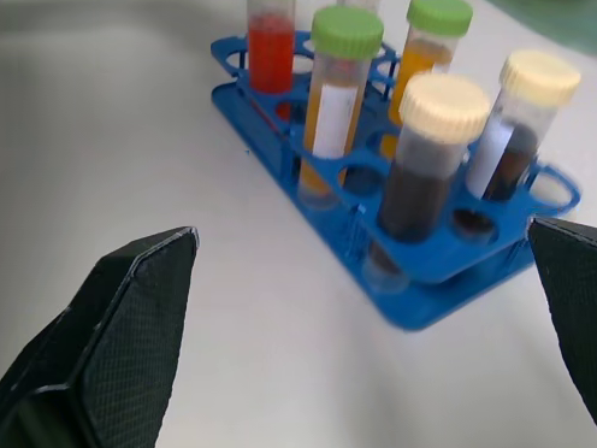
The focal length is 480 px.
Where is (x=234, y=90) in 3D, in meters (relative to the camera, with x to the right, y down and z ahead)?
(-0.050, -0.104, 0.366)

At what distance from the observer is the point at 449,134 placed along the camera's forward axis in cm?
17.4

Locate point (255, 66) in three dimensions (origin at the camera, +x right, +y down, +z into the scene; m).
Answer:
(-0.026, -0.098, 0.293)

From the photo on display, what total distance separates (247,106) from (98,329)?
0.980 ft

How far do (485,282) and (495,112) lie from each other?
0.094 meters

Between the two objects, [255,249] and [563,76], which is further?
[255,249]

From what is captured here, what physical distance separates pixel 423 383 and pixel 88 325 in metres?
0.191

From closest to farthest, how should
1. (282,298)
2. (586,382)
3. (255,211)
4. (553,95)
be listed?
1. (586,382)
2. (553,95)
3. (282,298)
4. (255,211)

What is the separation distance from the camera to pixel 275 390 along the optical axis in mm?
214

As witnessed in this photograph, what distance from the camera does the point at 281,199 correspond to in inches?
11.77

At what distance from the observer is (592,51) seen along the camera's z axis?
19.65 inches

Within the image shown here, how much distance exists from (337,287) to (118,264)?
0.626ft

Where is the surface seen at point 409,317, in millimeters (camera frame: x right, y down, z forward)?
(57, 48, 242)

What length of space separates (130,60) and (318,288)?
26.5cm

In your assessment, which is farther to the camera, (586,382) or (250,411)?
(250,411)

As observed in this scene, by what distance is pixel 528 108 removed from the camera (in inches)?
8.17

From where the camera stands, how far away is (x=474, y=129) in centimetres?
17.4

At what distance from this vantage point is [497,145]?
0.229 meters

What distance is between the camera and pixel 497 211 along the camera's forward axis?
245mm

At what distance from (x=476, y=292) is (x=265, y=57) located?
0.605ft

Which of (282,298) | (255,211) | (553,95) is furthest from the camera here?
(255,211)

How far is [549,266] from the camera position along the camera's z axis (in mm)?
89
